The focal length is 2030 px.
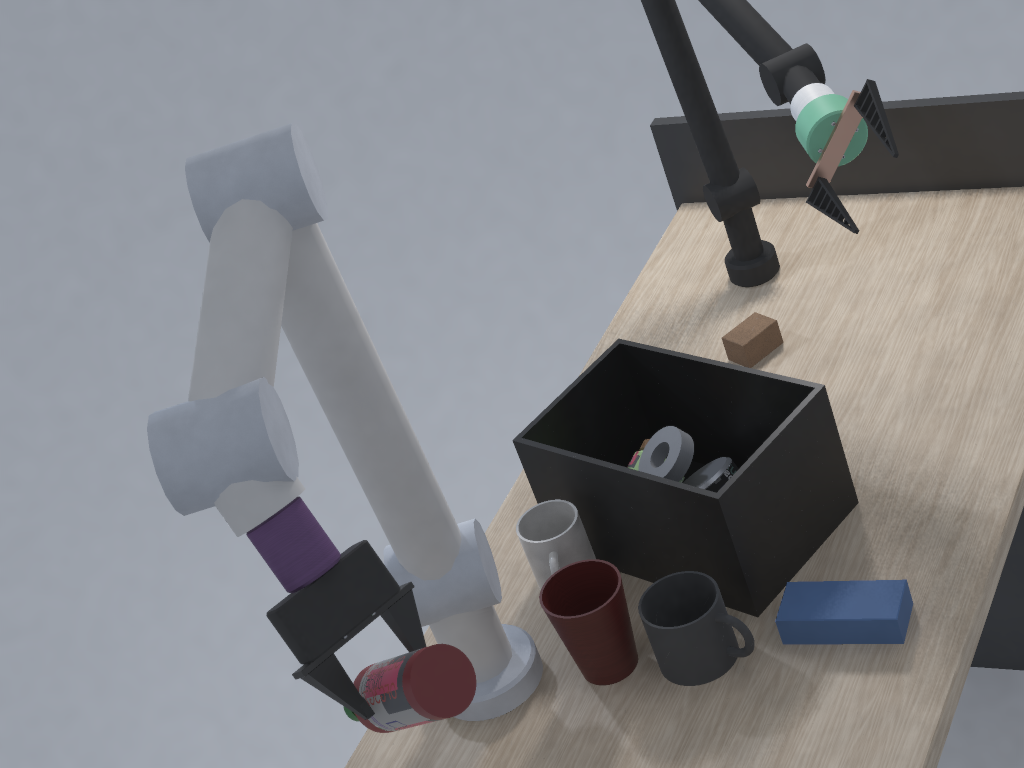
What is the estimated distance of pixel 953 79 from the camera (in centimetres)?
490.7

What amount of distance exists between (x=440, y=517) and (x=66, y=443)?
2.945m

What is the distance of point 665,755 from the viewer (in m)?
2.069

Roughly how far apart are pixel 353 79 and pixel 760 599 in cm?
408.8

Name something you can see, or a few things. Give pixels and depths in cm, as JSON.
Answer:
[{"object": "block", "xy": [845, 612], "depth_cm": 210.1}, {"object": "bottle", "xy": [416, 688], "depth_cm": 167.0}]

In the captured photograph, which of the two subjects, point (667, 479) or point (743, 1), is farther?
point (743, 1)

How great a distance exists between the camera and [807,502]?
2.219 metres

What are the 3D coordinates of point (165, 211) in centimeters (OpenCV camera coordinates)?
(-97.8, -48.7, 571.7)

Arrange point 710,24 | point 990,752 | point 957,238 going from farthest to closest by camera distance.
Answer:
point 710,24, point 990,752, point 957,238

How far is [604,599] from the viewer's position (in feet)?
7.211

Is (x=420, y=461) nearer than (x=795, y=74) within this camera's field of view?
Yes

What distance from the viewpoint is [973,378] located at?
2.409 m

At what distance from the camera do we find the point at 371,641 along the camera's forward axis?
3877 millimetres

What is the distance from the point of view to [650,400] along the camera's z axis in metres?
2.426

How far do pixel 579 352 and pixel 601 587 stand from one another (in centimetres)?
228.8

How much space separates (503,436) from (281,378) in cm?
72.5

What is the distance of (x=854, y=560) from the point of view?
2217 millimetres

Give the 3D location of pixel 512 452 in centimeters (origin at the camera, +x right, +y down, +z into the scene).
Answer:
(0.1, 14.3, 423.3)
